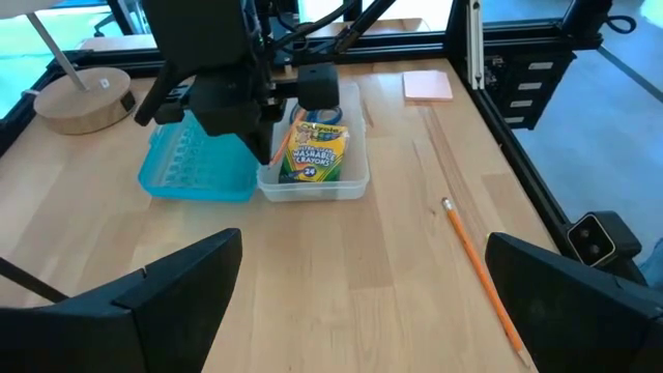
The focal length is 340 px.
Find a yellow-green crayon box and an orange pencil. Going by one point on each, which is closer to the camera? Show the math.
Yellow-green crayon box: pixel (318, 140), depth ≈ 42.9 cm
Orange pencil: pixel (459, 227), depth ≈ 38.0 cm
Comparison: 38.0 < 42.9
Answer: orange pencil
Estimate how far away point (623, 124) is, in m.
1.740
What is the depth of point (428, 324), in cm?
31.5
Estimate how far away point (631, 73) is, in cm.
207.1
